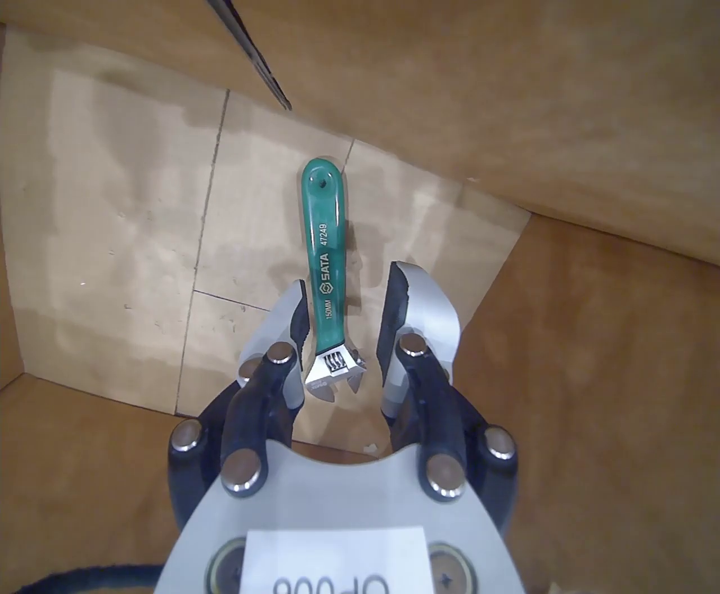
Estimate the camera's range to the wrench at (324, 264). 15.0 centimeters
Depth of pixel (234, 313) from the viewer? 17.0 centimeters
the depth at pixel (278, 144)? 13.3 centimeters
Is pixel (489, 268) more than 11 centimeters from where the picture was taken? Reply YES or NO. YES
